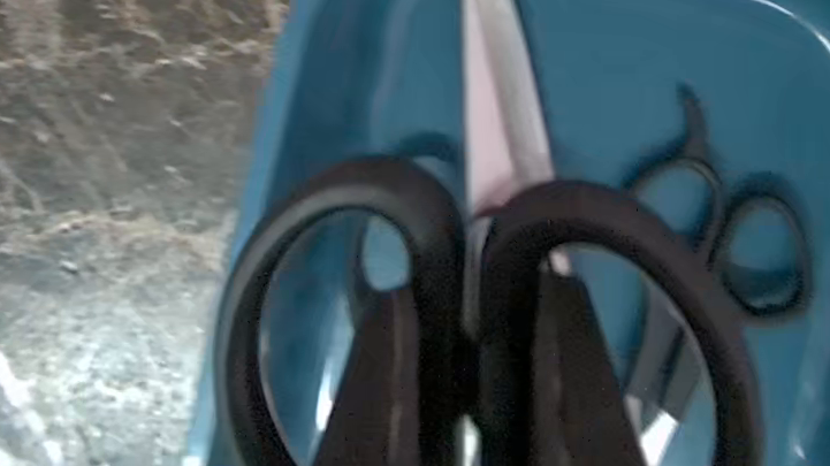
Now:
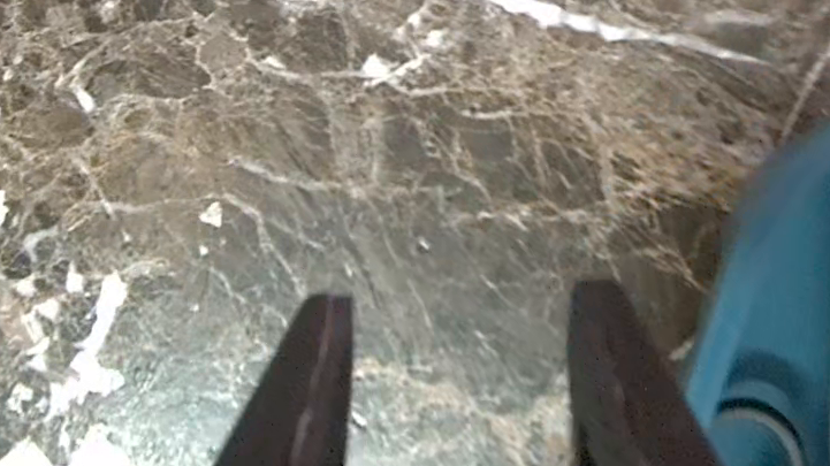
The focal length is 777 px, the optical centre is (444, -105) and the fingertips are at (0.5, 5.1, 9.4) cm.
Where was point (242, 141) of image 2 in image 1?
out of view
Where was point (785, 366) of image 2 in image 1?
[442, 138]
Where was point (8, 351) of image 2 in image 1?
out of view
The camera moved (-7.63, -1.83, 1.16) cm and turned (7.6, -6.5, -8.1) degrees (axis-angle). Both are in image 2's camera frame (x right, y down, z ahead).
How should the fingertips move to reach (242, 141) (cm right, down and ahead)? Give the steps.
Match in image 1: out of view, so can't triangulate
Depth by eye ≈ 23.3 cm
Right of the camera ≈ -6.1 cm
Down from the camera ≈ 6.9 cm
Offset = (right, down, depth) - fingertips = (-6.1, 6.9, 23.3) - (0.5, 5.1, 9.4) = (-6.6, 1.8, 13.9) cm
Is that point where the fingertips would close? no
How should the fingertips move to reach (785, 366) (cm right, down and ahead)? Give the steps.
Match in image 1: (442, 138)
Lens distortion: small
Without the rotation = (442, 138) rotated by (-7.6, 6.5, 8.1) degrees = (489, 261)
Parallax in x = 489 - 785 = -296 px
Pixels from centre = 489 - 444 = 45 px
Depth = (focal length * move right - pixels from centre * move ahead) / parallax = (777 * (-7.63) - 45 * 1.16) / (-296) = (-5928.51 - 52.2) / (-296) = -5980.71 / (-296) = 20.2 cm
Right of the camera ≈ 8.9 cm
Down from the camera ≈ 11.5 cm
Offset = (right, down, depth) - fingertips = (8.9, 11.5, 20.2) - (0.5, 5.1, 9.4) = (8.4, 6.4, 10.8) cm
Is that point where the fingertips would close? no
